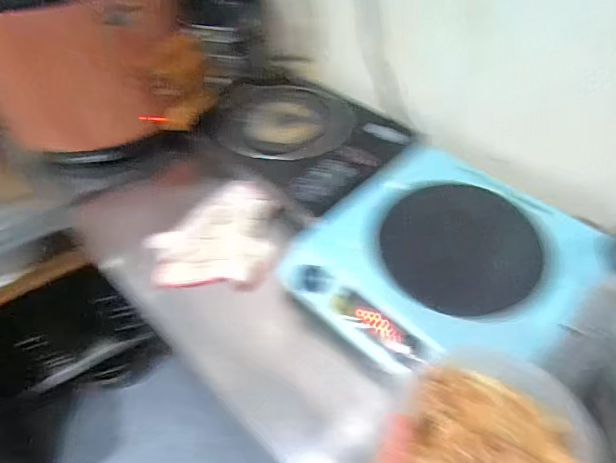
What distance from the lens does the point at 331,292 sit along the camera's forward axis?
59.8cm

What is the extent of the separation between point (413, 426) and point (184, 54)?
752mm

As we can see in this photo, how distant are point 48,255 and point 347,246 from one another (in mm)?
783

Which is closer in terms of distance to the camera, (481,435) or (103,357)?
(481,435)

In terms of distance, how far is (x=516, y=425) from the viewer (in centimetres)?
33.8

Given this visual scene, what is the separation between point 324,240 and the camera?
658mm

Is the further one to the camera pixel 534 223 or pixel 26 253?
pixel 26 253

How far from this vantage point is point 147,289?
0.657m

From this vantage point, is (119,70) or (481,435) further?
(119,70)

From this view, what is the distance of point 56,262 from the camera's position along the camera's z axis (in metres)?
1.070

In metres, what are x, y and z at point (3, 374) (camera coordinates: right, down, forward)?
(-0.761, 0.359, 1.110)

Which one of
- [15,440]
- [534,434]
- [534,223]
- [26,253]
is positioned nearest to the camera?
[534,434]

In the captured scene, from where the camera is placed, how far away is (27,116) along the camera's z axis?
0.823 m

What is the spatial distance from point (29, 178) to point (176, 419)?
842 mm

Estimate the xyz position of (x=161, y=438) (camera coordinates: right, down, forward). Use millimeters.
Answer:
(-452, 638, 1371)

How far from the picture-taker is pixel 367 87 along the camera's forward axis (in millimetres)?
830

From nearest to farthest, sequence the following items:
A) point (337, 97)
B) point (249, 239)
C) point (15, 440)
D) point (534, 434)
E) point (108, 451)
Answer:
point (534, 434), point (249, 239), point (337, 97), point (15, 440), point (108, 451)

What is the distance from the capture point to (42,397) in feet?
3.976

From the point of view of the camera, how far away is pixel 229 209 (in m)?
0.748

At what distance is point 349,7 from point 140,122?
440 millimetres

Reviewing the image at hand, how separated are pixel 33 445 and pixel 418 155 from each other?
130.0cm

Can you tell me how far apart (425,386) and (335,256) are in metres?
0.300

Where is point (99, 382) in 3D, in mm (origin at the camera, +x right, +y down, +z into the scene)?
(-602, 434, 1278)
